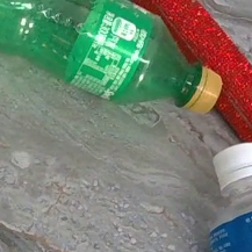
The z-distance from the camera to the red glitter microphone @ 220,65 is 0.317 m.
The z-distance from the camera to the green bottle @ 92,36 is 0.250 m.
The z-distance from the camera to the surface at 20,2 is 0.242 m.
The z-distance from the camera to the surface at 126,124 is 0.299 m.
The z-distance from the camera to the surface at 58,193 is 0.256 m.
